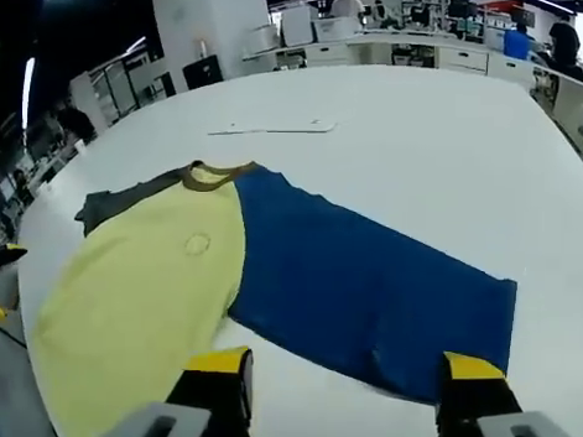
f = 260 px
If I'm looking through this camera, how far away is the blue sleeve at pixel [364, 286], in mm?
184 millimeters.
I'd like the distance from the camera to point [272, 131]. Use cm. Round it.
45 centimeters.
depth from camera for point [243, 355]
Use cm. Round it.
9 centimeters.
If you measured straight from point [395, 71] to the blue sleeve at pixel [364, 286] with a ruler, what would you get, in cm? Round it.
78 centimeters.
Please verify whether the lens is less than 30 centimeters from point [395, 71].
No.
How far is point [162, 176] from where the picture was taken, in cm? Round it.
43 centimeters.
